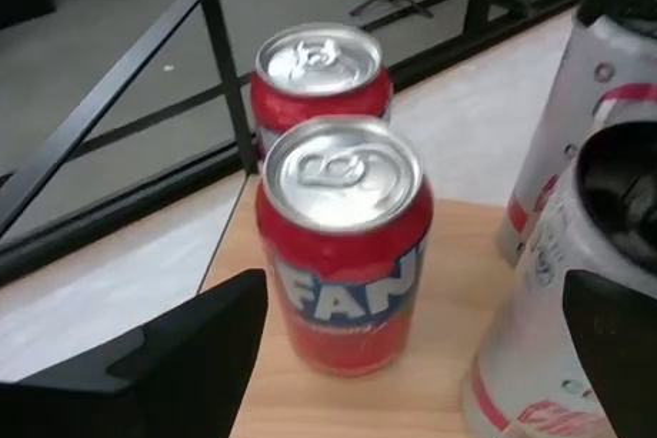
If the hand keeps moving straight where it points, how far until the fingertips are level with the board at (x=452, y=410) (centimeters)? 7.9 cm.
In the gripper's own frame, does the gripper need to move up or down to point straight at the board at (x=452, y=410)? Down.
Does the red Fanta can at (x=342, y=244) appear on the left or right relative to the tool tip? Left.
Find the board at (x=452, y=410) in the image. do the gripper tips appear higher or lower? Higher.
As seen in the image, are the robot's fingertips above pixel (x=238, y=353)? Yes.
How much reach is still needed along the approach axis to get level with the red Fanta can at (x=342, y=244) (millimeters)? 36 mm.
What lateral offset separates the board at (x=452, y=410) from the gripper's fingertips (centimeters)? Right by 2.9 cm.
